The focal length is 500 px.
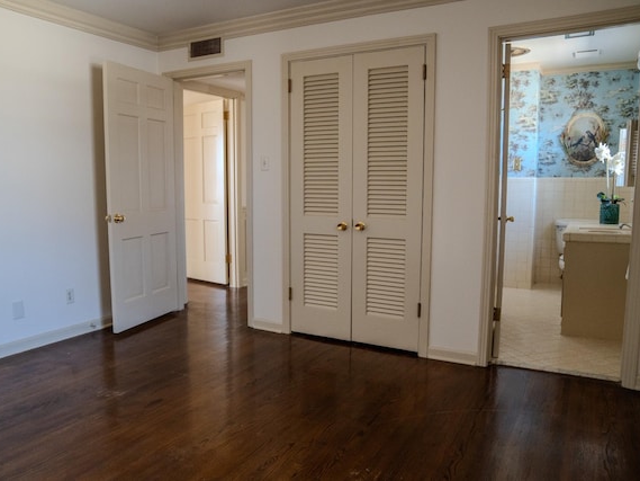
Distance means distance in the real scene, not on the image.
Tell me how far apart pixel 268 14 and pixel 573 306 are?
10.8 ft

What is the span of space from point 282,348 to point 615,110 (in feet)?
15.5

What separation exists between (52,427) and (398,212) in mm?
2421

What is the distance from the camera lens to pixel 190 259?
614 cm

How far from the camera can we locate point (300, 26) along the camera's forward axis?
12.2 ft

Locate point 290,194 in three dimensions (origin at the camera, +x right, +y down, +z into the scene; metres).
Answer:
(-0.23, -0.36, 3.87)

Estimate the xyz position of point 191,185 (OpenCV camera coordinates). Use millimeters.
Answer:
(-1548, -665, 5999)

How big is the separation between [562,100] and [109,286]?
5.33m

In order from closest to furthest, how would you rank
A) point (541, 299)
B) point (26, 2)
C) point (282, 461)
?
point (282, 461), point (26, 2), point (541, 299)

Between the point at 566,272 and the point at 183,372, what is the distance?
3048mm

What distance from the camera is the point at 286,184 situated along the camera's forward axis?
12.7 ft

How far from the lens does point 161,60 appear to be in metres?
4.45

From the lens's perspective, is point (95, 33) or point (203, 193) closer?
point (95, 33)

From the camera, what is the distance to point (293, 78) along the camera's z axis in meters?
3.78

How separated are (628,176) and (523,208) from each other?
1525 millimetres

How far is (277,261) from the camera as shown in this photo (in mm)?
3997

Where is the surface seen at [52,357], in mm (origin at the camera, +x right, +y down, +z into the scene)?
(-1851, 809, 3416)

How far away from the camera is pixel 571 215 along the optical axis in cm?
602

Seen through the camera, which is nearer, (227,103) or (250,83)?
(250,83)

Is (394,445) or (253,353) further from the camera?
(253,353)

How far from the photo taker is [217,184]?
5.73 metres

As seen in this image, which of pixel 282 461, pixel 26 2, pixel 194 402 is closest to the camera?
pixel 282 461

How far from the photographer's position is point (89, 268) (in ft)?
13.1
